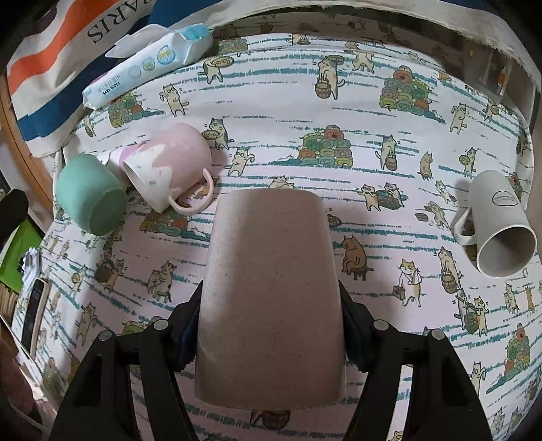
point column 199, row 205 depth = 23 cm.
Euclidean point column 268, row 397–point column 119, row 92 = 37 cm.
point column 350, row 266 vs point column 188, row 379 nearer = Point column 188, row 379.
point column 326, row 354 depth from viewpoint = 7 cm.
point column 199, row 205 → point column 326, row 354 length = 20 cm.
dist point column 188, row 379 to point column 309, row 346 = 12 cm.
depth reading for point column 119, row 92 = 19 cm.
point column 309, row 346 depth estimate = 7 cm.
